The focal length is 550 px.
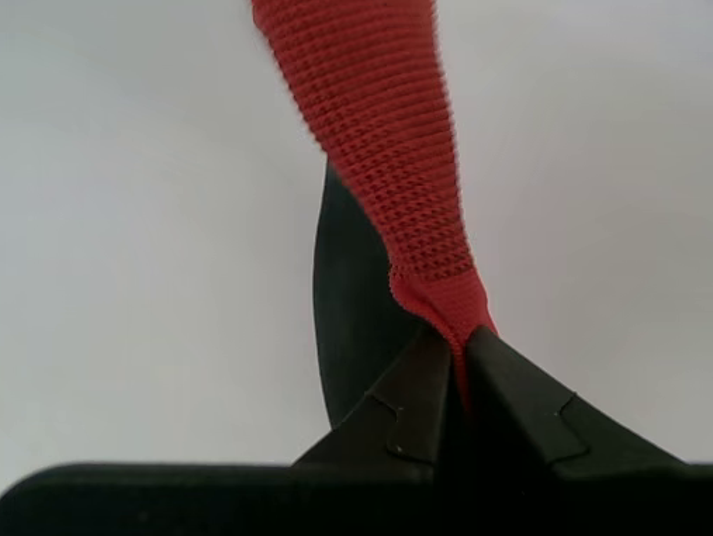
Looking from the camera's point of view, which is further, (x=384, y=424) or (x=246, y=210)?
(x=246, y=210)

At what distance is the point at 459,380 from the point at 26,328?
243mm

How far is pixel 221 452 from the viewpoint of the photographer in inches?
10.29

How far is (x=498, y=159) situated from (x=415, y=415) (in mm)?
251

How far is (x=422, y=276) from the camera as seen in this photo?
9.6 centimetres

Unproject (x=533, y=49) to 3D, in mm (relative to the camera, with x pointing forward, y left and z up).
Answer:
(308, -103, 127)

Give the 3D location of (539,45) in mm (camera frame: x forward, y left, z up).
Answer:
(309, -107, 130)

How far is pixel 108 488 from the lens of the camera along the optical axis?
0.036 meters

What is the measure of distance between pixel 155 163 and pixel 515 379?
0.247 m

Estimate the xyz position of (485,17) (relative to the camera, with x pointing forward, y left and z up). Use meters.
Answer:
(0.310, -0.075, 0.146)

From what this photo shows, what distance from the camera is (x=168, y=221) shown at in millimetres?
278

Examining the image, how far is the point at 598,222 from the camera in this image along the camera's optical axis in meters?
0.293

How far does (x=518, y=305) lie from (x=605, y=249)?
0.060 m

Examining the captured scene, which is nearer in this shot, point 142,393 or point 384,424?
point 384,424

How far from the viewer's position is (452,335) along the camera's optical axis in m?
0.096

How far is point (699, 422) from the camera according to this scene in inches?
10.93

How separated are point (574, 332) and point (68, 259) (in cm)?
25.5

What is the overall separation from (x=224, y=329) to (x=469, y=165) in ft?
0.501

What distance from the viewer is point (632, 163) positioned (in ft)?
0.987

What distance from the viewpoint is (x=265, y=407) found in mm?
266
